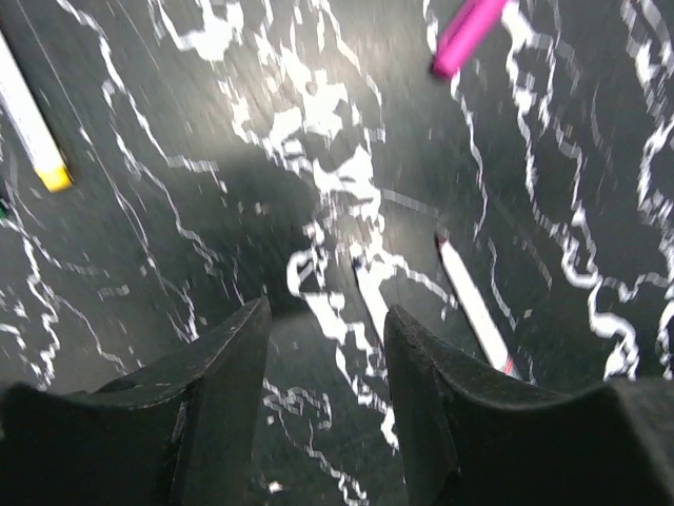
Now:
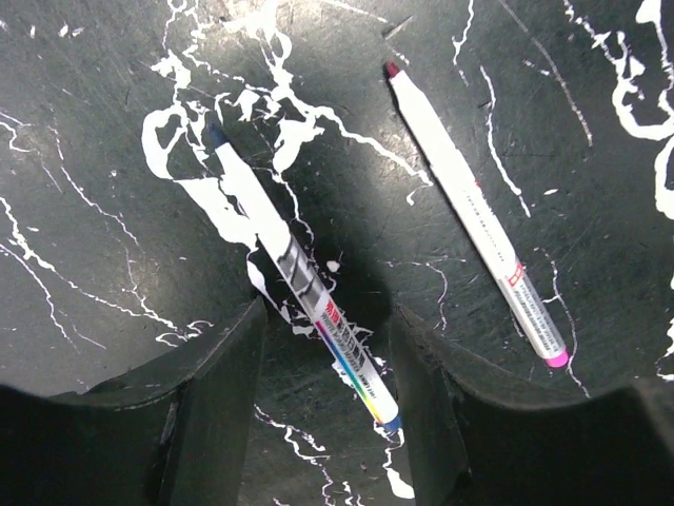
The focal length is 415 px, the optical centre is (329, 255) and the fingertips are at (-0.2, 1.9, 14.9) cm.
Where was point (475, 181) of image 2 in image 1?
[484, 307]
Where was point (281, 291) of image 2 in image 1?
[355, 371]
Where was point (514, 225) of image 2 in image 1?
[505, 333]
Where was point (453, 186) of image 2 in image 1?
[470, 308]
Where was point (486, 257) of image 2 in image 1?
[489, 354]
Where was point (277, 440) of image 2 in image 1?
[333, 487]
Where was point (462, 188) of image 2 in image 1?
[477, 311]
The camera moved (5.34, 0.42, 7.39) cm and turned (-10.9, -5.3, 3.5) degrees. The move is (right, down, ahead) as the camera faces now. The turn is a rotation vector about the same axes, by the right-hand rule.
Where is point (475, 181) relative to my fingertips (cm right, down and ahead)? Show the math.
Match in image 1: (484, 307)
Lens distortion: small
With the camera's turn undone = (484, 307) rotated by (10.9, 5.3, -3.5) degrees = (529, 217)
Disparity in x = 529 - 475 = 54 px
Pixels from centre = 529 - 329 = 200 px
Depth = (focal length * move right - pixels from centre * move ahead) / disparity = (415 * 5.34 - 200 * 7.39) / 54 = (2216.1 - 1478) / 54 = 738.1 / 54 = 13.7 cm
Right of the camera = (x - centre x) * depth / focal length = (475 - 329) * 13.7 / 415 = 4.8 cm
Down from the camera = (y - centre y) * depth / focal length = (181 - 255) * 13.7 / 415 = -2.4 cm
From the fingertips = (right, down, depth) - fingertips = (4.8, -2.4, 13.7) - (-0.2, 1.9, 14.9) = (5.0, -4.3, -1.2) cm
Between the fingers? no
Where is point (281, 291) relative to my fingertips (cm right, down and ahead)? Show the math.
Match in image 1: (355, 371)
Lens distortion: small
With the camera's turn undone = (355, 371) rotated by (10.9, 5.3, -3.5) degrees = (397, 287)
Disparity in x = 397 - 281 = 116 px
Pixels from centre = 397 - 329 = 68 px
Depth = (focal length * move right - pixels from centre * move ahead) / disparity = (415 * 5.34 - 68 * 7.39) / 116 = (2216.1 - 502.52) / 116 = 1713.58 / 116 = 14.8 cm
Right of the camera = (x - centre x) * depth / focal length = (281 - 329) * 14.8 / 415 = -1.7 cm
Down from the camera = (y - centre y) * depth / focal length = (291 - 255) * 14.8 / 415 = 1.3 cm
From the fingertips = (right, down, depth) - fingertips = (-1.7, 1.3, 14.8) - (-0.2, 1.9, 14.9) = (-1.5, -0.6, -0.1) cm
Between the fingers? yes
